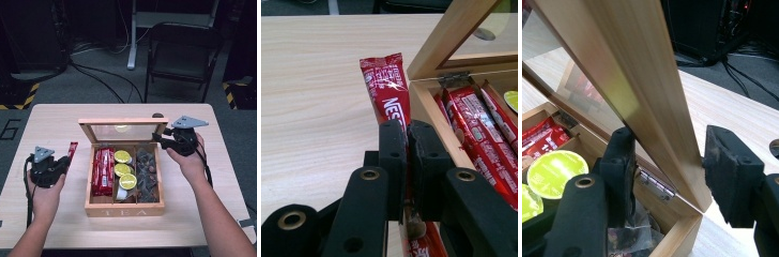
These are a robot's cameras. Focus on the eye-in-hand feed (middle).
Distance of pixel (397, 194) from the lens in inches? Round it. 3 in
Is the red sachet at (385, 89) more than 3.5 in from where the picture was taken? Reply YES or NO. YES
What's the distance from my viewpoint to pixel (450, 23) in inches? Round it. 6 in
